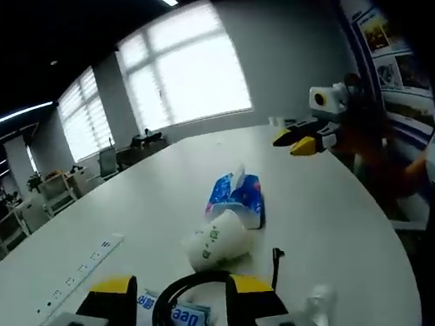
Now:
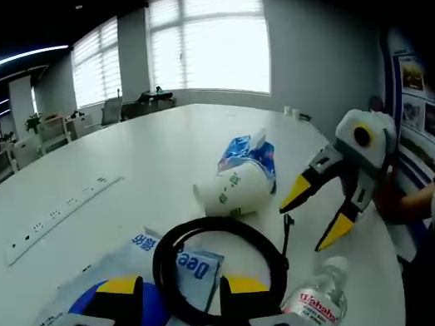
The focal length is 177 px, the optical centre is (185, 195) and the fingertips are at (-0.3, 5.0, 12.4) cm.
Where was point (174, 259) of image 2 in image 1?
[169, 314]
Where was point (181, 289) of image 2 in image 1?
out of view
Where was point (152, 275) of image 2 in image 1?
out of view
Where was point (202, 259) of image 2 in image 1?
[192, 312]
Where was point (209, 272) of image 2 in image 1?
[199, 322]
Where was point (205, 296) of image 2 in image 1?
out of view
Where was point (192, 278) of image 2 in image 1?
out of view
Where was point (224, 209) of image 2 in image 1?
[210, 262]
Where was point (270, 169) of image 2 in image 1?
[256, 203]
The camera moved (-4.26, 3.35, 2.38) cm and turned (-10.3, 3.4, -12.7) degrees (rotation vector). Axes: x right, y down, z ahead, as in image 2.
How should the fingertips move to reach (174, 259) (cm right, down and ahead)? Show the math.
Match in image 1: (169, 314)
Lens distortion: too large to triangulate
Depth: about 16.0 cm
Right of the camera: about -1.0 cm
Down from the camera: about 6.0 cm
From the fingertips = (right, down, depth) - fingertips = (-1.0, 6.0, 16.0) - (-0.3, 5.0, 12.4) = (-0.7, 1.0, 3.6) cm
Is that point where the fingertips would close? no
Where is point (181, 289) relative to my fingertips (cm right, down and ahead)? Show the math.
Match in image 1: out of view, so can't triangulate
Depth: about 13.8 cm
Right of the camera: about -0.3 cm
Down from the camera: about 8.2 cm
From the fingertips = (right, down, depth) - fingertips = (-0.3, 8.2, 13.8) - (-0.3, 5.0, 12.4) = (0.0, 3.2, 1.4) cm
Is that point where the fingertips would close? no
